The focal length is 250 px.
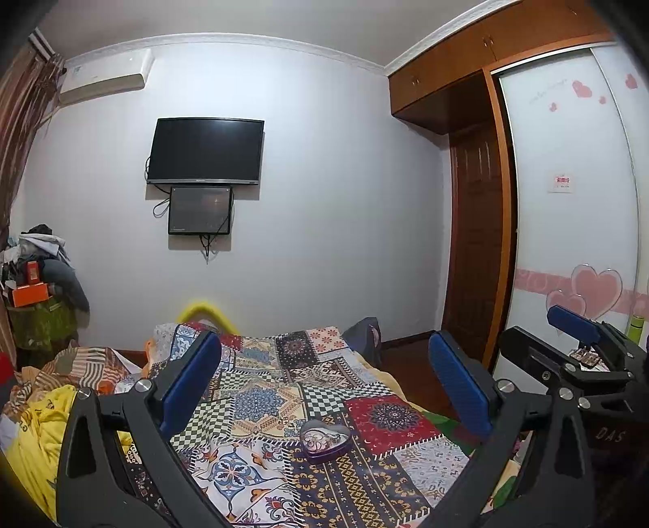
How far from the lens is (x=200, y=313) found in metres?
1.429

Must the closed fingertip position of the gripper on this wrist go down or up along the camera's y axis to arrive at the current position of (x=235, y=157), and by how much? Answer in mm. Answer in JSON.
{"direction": "up", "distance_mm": 676}

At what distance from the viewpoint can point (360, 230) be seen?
1835 millimetres

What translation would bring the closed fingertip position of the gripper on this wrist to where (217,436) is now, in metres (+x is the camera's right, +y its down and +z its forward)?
(-0.210, 0.304, 0.233)

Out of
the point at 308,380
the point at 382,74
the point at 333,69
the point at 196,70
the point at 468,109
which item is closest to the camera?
the point at 308,380

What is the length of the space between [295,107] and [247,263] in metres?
1.158

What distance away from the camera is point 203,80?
49.56 inches

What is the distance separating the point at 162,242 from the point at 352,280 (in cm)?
135.5

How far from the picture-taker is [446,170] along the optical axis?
6.873 feet

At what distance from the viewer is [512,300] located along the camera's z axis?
101.9 centimetres

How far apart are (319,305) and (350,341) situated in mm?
344

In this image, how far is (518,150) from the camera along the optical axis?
2.964 ft

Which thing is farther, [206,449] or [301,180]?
[301,180]

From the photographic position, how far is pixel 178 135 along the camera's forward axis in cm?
120.8

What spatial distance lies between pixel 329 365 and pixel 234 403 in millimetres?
420

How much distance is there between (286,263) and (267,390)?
114.3cm

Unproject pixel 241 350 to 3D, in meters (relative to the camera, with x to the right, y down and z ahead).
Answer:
(-0.315, 0.335, 0.867)

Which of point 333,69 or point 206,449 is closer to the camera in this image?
point 206,449

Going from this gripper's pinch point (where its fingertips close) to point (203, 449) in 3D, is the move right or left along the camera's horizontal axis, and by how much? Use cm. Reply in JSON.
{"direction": "left", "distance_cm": 23.5}

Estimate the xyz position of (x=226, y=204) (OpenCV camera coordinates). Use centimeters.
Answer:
(-59.6, -34.2, 139.3)

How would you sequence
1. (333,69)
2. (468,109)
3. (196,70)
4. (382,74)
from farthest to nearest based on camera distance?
(382,74) > (333,69) > (468,109) > (196,70)

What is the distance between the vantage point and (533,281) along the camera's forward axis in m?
0.894

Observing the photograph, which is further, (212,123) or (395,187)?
(395,187)

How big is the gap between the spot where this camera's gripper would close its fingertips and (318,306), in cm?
166.1

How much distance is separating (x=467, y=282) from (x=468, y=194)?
759 mm

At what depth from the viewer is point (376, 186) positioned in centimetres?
185.3

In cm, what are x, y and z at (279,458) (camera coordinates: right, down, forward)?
(-8.5, 36.3, 35.0)
